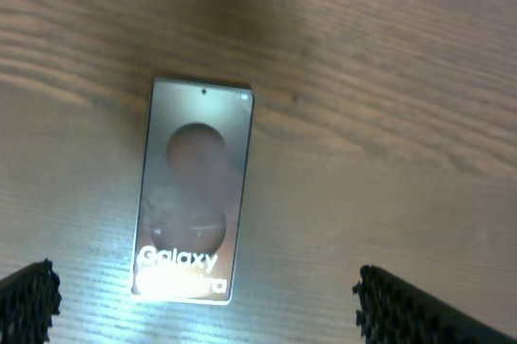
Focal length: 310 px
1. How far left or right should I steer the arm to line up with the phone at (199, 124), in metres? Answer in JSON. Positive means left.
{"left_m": 0.010}
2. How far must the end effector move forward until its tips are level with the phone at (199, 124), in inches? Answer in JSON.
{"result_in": 5.9}
